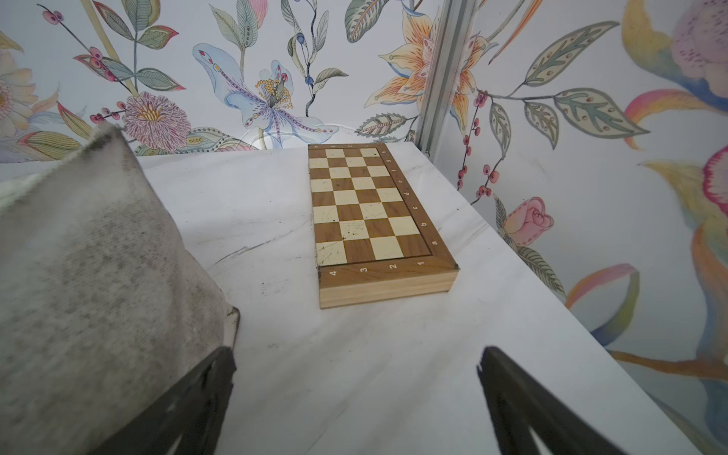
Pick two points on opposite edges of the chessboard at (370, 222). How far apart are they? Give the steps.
Real span ≈ 11.9 cm
Edges: (314, 227), (429, 217)
Span in pixels = √((429 - 314)² + (227 - 217)²) = 115 px
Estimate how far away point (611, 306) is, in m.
0.26
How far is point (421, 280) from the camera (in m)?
0.22
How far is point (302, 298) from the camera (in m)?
0.23
